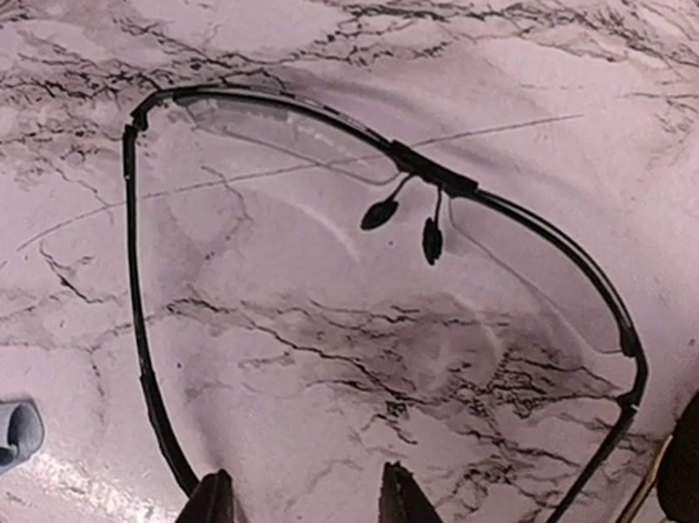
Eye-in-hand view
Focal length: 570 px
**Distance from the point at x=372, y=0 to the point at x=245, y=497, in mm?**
~160 mm

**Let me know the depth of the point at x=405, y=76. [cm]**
Roughly 16.9 cm from the viewpoint.

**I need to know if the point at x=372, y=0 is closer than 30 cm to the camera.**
Yes.

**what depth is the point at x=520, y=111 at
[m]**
Approximately 0.167 m.

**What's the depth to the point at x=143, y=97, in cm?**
Depth: 17.0 cm.

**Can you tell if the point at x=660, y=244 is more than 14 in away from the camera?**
No.

